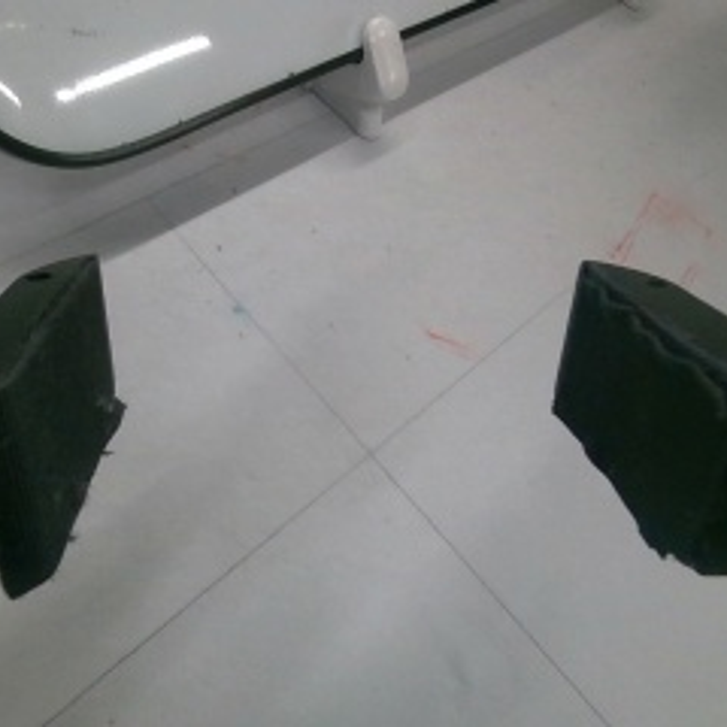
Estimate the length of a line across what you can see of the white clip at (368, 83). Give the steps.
True size ≈ 2.9 cm
Opposite edges: (342, 116), (402, 44)
Size in pixels = √((402 − 342)² + (116 − 44)²) = 94 px
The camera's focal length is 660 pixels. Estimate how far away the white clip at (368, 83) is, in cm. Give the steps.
Distance from the camera = focal length × true size ÷ size in pixels = 660 × 2.9 ÷ 94 = 20.4 cm
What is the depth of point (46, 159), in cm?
14.4
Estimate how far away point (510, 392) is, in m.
0.178
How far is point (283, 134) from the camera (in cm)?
20.6
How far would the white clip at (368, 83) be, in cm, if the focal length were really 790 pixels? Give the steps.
Distance from the camera = focal length × true size ÷ size in pixels = 790 × 2.9 ÷ 94 = 24.4 cm
